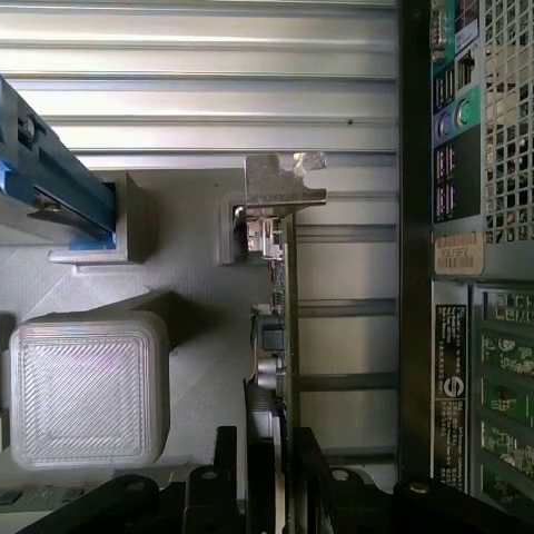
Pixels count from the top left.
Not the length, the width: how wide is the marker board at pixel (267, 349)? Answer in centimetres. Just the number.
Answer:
Not visible
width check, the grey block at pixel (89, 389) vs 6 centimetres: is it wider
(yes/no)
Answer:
No
